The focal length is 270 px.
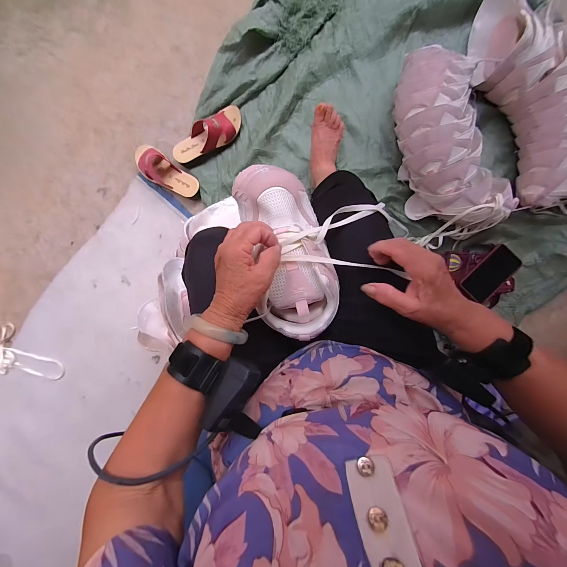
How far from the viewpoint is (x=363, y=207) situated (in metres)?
0.380

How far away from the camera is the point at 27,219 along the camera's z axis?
2.709ft

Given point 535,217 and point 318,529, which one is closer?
point 318,529

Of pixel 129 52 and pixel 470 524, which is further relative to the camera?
pixel 129 52

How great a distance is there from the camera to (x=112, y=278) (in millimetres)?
806

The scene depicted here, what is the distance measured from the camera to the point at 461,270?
0.727m

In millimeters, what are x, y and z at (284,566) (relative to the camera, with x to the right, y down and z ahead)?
(0, 170, 159)

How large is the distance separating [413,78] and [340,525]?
83.3 cm

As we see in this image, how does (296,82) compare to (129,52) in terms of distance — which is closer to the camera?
(296,82)

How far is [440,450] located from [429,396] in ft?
0.370

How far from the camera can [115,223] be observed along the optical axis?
81.2 cm

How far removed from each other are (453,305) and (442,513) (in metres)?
0.191

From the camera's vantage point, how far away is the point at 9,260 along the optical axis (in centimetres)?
83.2

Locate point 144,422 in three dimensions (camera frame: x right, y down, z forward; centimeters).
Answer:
(-13.5, 13.5, 25.9)

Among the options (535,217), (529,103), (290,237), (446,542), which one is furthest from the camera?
(535,217)

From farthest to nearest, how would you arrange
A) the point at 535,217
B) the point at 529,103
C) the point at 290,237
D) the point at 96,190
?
the point at 96,190
the point at 535,217
the point at 529,103
the point at 290,237

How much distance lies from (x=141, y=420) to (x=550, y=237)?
3.295ft

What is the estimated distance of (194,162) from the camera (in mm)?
798

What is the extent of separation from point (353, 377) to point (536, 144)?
790 mm

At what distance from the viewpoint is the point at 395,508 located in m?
0.178

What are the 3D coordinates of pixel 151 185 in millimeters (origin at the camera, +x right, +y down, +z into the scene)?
(-400, -296, 801)

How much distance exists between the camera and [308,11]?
0.753m

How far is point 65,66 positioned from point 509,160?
4.407ft
